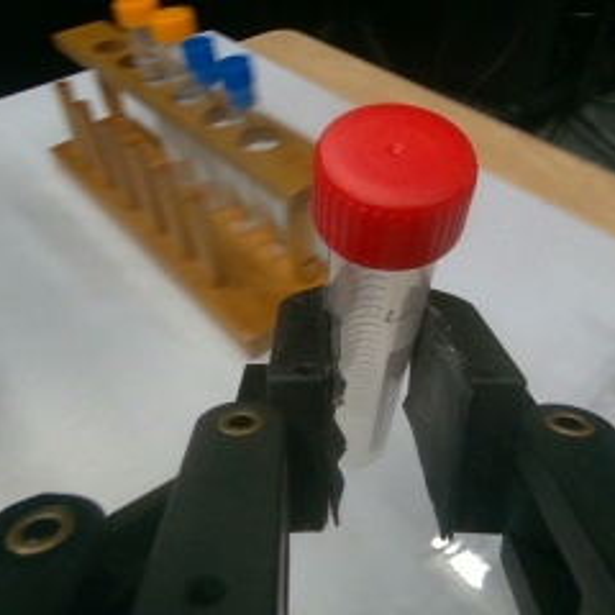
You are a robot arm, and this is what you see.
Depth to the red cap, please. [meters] 0.061
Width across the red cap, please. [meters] 0.017
